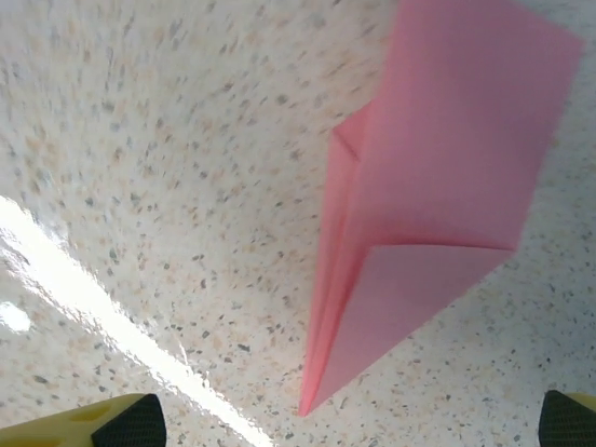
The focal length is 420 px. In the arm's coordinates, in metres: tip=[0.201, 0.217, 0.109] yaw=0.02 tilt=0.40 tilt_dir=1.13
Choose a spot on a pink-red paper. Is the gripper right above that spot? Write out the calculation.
Pink-red paper: at (435, 162)
Spot straight below the gripper: (310, 312)
Gap right in the image ≈ 0.059 m
Gap up in the image ≈ 0.068 m
Image right, in the arm's axes = (cos(yaw), sin(yaw)) = (cos(0.02), sin(0.02)) = (1.000, 0.020)
Image up, in the arm's axes = (-sin(yaw), cos(yaw)) = (-0.020, 1.000)
Move = gap right × image right + gap up × image up = 0.059 × (1.000, 0.020) + 0.068 × (-0.020, 1.000) = (0.058, 0.069) m
New position = tip + move = (0.201, 0.217) + (0.058, 0.069) = (0.259, 0.286) m
Distance to move = √(0.058² + 0.069²) = 0.090 m
Lined up (within 0.02 m)? 0.090 ≥ 0.02, so no
